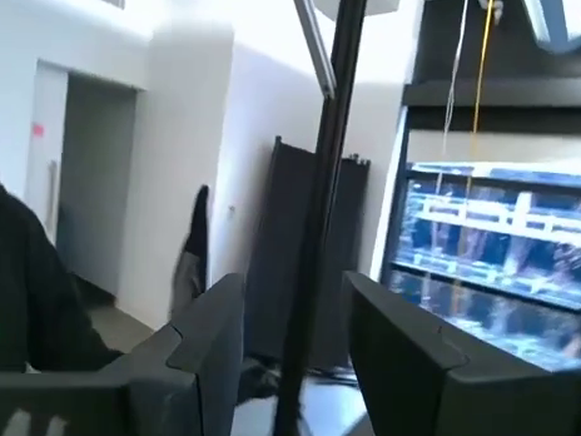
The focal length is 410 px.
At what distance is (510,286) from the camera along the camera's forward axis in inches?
141.50

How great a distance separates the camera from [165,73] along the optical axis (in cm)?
345.1

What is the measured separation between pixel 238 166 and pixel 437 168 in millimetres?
1918

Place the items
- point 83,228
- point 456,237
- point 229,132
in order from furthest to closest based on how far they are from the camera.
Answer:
point 83,228 → point 456,237 → point 229,132

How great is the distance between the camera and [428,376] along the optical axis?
0.211 ft

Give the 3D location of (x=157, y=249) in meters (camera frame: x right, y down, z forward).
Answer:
(-1.190, 0.285, 3.540)

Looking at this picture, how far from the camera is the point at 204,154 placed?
3.214 metres

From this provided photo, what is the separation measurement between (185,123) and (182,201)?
0.646 metres

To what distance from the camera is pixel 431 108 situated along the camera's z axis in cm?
395.1

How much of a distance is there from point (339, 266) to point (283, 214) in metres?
0.646

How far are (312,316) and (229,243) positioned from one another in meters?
2.776

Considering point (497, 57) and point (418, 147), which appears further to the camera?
point (418, 147)

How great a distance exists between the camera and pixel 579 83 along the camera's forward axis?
3282mm

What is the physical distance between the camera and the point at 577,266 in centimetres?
334.9

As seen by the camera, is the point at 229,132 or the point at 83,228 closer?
the point at 229,132

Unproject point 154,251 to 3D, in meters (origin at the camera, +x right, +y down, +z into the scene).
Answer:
(-1.222, 0.298, 3.566)

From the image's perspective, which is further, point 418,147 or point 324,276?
point 418,147

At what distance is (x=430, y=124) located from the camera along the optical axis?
398.4cm

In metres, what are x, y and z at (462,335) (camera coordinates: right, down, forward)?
(0.029, 0.020, 0.071)

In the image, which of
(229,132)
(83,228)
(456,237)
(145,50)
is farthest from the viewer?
(83,228)

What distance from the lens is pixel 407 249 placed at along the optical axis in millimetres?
4095

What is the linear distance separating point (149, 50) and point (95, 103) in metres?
0.923

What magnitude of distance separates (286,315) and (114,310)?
1.903 metres
